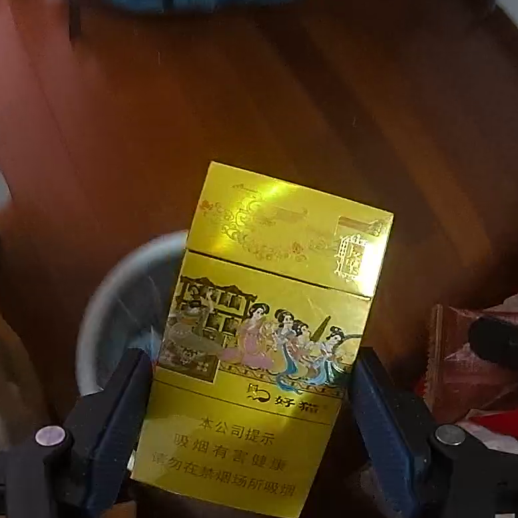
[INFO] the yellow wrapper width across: 0.051 m.
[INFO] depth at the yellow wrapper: 0.106 m.
